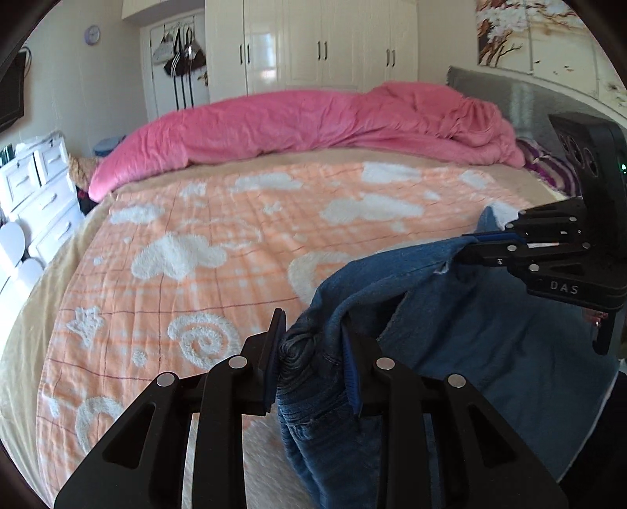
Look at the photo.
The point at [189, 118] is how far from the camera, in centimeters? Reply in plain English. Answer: Measured from the camera, the point at [189, 118] is 56.5 cm away.
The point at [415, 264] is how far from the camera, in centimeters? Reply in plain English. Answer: Measured from the camera, the point at [415, 264] is 13.7 cm away.
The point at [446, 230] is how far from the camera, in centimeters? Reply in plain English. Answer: Measured from the camera, the point at [446, 230] is 33.8 cm away.
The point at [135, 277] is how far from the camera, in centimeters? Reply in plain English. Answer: Measured from the camera, the point at [135, 277] is 25.3 cm away.
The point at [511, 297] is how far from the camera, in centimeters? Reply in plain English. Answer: Measured from the camera, the point at [511, 297] is 18.3 cm away.
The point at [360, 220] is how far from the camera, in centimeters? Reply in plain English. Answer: Measured from the camera, the point at [360, 220] is 35.7 cm away.
